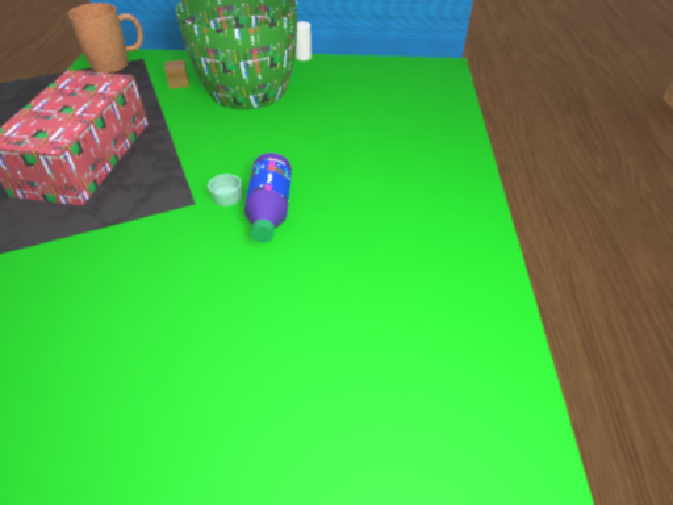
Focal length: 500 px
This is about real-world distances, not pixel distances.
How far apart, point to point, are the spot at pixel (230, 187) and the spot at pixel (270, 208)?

14 centimetres.

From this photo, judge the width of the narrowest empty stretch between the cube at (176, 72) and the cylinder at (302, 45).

23 centimetres.

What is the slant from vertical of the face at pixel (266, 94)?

19°.

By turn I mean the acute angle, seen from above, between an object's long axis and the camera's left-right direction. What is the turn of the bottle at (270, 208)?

90°.

